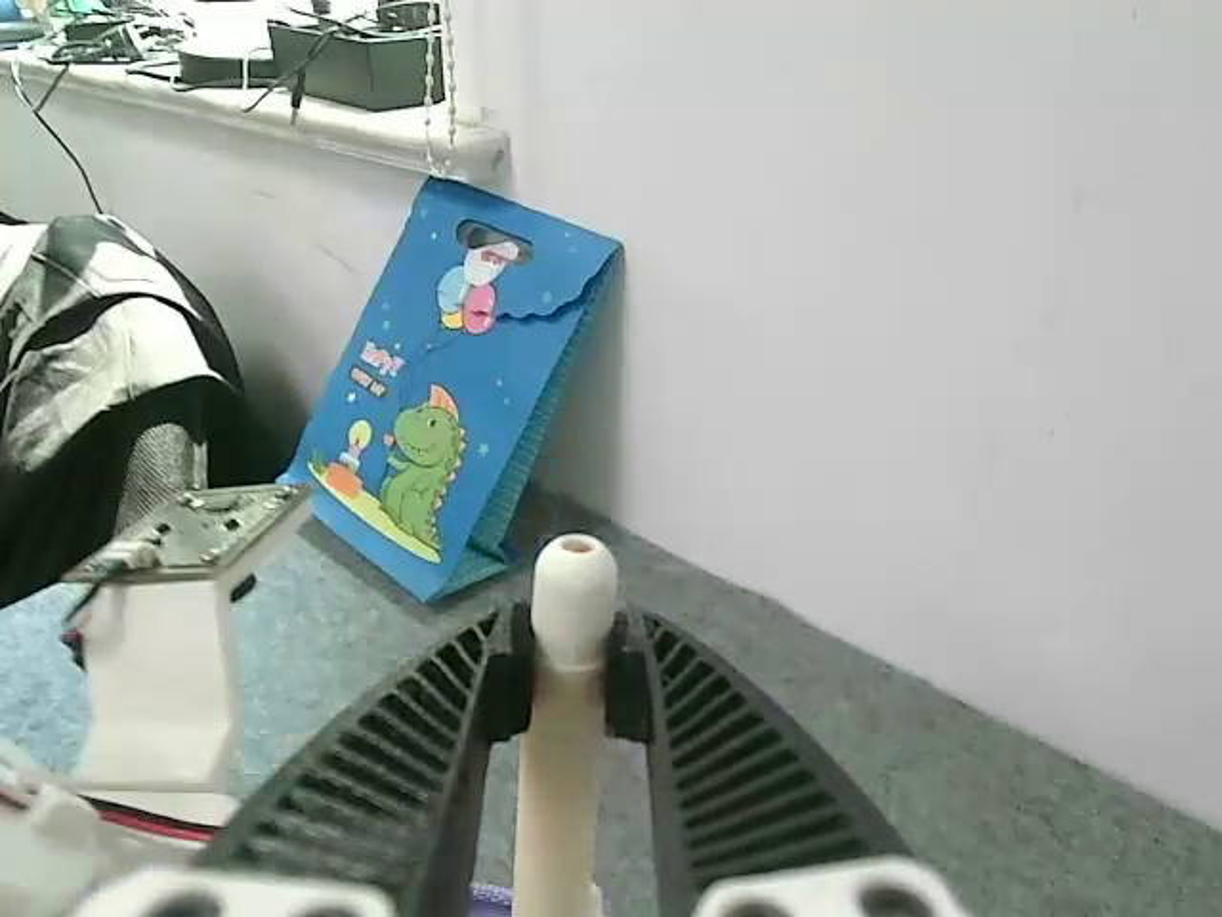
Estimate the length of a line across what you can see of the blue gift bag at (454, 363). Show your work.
True size: about 28.2 cm
Edge pixels: (378, 566), (516, 203)
Size in the image = sqrt((516 - 378)^2 + (566 - 203)^2) = 388 px
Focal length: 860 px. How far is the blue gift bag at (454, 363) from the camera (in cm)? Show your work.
Distance from the camera = focal length * true size / size in the image = 860 * 28.2 / 388 = 62.5 cm
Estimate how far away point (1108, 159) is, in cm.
37.6
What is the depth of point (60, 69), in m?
1.179
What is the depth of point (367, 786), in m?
0.088
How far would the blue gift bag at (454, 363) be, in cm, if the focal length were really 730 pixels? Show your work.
Distance from the camera = focal length * true size / size in the image = 730 * 28.2 / 388 = 53.1 cm
